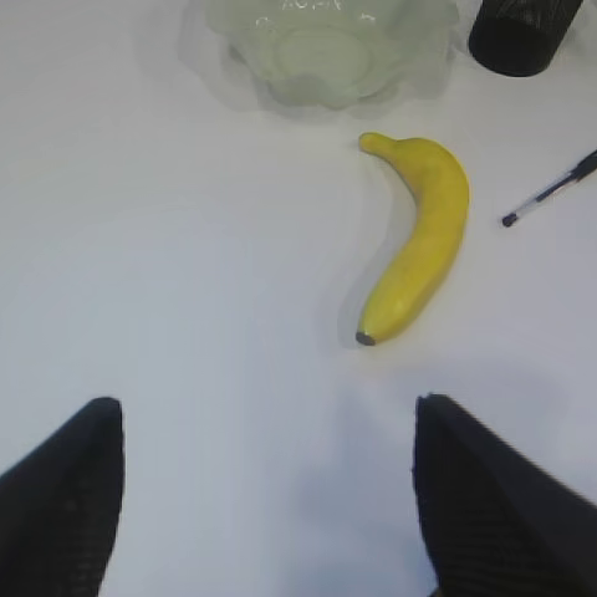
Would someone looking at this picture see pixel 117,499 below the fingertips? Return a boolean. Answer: True.
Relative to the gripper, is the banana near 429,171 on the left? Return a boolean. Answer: False
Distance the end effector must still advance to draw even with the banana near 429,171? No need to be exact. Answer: That'd be 14 inches.
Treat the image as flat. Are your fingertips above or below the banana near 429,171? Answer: In the image, the fingertips are below the banana near 429,171.
